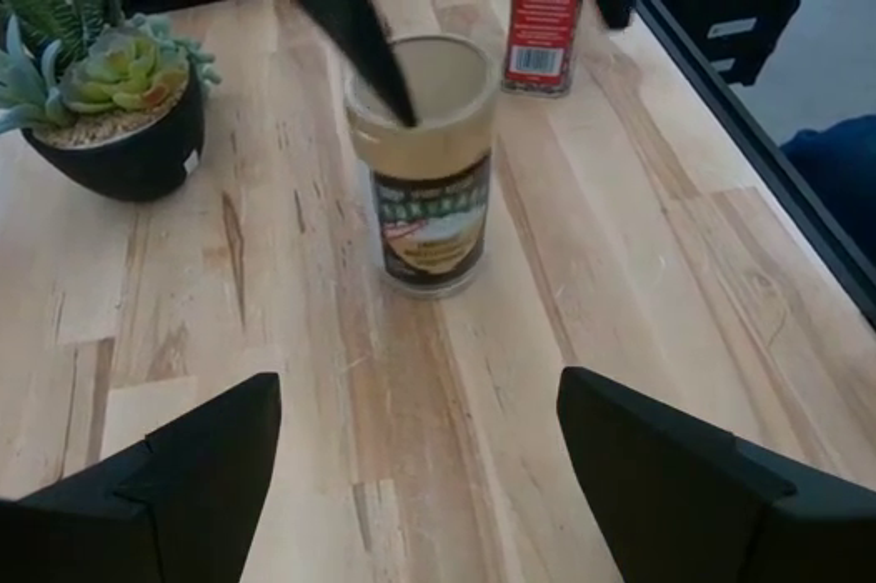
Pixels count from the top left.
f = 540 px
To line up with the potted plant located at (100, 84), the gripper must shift left.
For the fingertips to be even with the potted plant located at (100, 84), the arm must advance 8.1 inches.
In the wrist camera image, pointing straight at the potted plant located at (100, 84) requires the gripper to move up.
